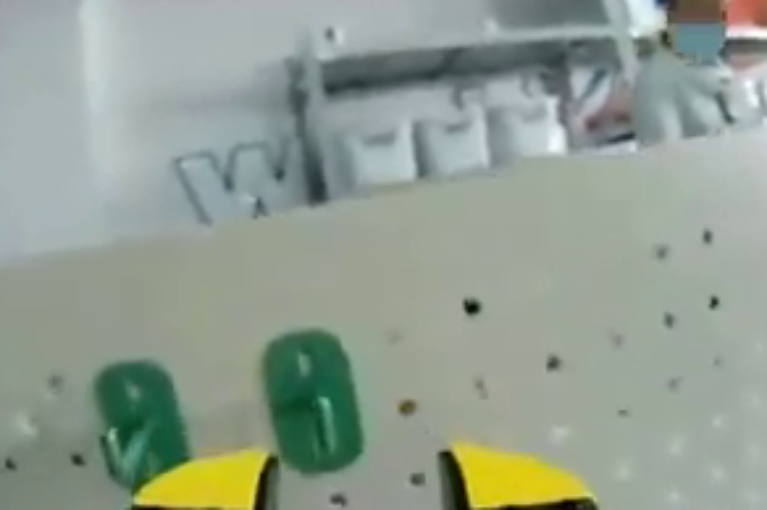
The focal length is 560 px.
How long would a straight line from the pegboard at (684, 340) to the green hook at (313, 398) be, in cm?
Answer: Close to 13.8 centimeters.
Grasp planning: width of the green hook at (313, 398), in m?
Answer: Just about 0.026 meters.
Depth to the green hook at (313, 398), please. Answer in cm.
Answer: 15.5 centimeters, roughly.
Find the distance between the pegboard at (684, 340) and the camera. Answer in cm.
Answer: Roughly 17.7 centimeters from the viewpoint.
